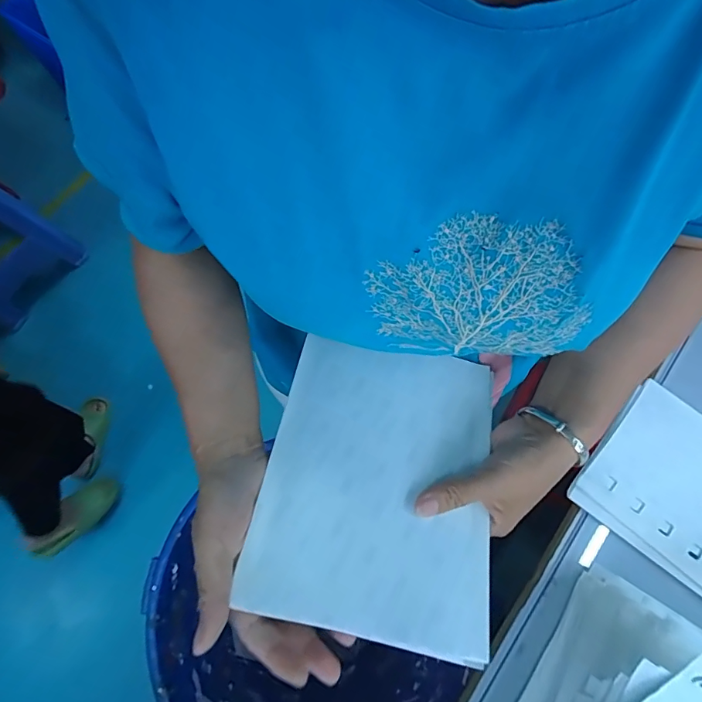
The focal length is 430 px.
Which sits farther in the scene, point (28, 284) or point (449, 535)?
point (28, 284)

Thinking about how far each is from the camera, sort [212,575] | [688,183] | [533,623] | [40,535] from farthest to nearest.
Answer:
1. [40,535]
2. [533,623]
3. [212,575]
4. [688,183]

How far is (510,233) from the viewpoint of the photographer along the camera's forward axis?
23.3cm

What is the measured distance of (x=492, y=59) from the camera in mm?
177

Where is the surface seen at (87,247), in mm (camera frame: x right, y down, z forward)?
(-933, -366, 1529)

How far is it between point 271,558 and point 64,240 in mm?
1649

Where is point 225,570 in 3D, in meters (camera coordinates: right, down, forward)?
(-0.080, 0.141, 0.276)

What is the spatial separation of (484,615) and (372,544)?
85mm

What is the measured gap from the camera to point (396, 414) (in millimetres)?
359

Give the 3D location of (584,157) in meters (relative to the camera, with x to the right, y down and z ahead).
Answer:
(0.106, -0.088, 0.197)

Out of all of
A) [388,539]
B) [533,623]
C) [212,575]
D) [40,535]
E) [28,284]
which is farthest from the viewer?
[28,284]

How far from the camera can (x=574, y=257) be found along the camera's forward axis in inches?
9.12

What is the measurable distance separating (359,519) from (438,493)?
6.1 centimetres

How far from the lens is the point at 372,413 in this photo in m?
0.359

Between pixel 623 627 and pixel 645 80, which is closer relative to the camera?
pixel 645 80

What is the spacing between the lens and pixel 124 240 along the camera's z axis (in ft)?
5.217

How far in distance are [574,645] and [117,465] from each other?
122.7cm

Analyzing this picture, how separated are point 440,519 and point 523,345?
14.0cm

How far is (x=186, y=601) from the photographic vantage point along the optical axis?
2.401 feet

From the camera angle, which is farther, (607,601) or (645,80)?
(607,601)

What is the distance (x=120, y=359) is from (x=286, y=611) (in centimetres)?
129.8

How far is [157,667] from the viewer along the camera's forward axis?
2.086 ft

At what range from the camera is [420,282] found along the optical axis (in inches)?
10.16
